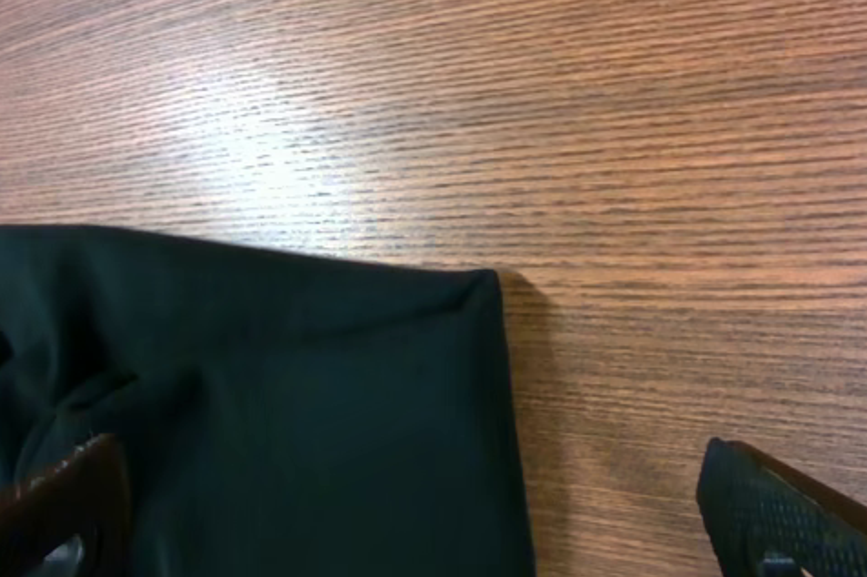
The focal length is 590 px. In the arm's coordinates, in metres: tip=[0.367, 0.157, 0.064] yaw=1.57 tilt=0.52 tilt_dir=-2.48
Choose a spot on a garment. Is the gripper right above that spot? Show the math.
Garment: at (292, 377)
Going straight down, the gripper lands at: (520, 367)
Offset right in the picture: about -0.072 m
Offset up in the picture: about -0.008 m
Picture right, in the arm's axes = (cos(yaw), sin(yaw)) = (cos(1.57), sin(1.57)) = (0.001, 1.000)
Picture up, in the arm's axes = (-sin(yaw), cos(yaw)) = (-1.000, 0.001)
Move = offset right * picture right + offset up * picture up = -0.072 * (0.001, 1.000) + (-0.008) * (-1.000, 0.001) = (0.008, -0.072) m
New position = tip + move = (0.367, 0.157) + (0.008, -0.072) = (0.375, 0.085) m
Distance to move = sqrt(0.008^2 + (-0.072)^2) = 0.072 m
Lined up (within 0.02 m)? 0.072 >= 0.02, so no
